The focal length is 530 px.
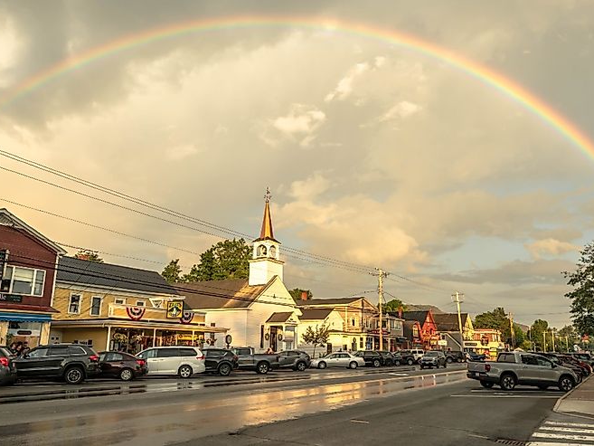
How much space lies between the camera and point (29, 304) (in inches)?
1405

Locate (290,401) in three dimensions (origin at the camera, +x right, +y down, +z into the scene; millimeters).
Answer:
(-209, 5850, 17515)

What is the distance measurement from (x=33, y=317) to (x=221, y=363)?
42.3 ft

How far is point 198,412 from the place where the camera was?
13.9 m

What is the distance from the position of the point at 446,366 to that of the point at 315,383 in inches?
1404

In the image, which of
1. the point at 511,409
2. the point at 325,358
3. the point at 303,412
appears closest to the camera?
the point at 303,412

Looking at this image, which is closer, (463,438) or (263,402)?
(463,438)

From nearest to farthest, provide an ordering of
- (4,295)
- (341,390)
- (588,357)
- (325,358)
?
(341,390)
(4,295)
(325,358)
(588,357)

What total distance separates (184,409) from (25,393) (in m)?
7.69

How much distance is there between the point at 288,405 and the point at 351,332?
2345 inches

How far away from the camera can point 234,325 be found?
6070 centimetres

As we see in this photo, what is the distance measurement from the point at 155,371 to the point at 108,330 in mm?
10378

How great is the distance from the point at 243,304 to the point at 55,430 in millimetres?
50299

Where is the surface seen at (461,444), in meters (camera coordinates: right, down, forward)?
(3.28, 4.42, 10.63)

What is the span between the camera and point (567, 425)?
13941 millimetres

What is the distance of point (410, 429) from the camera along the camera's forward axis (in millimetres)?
12323

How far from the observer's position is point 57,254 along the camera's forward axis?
128ft

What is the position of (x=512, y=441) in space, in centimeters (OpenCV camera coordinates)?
(461, 467, 1142)

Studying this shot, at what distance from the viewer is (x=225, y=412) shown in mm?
14034

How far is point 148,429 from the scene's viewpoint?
1097cm

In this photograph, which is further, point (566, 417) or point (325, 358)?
point (325, 358)

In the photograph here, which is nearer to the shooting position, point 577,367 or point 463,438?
point 463,438

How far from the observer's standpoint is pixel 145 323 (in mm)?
40737
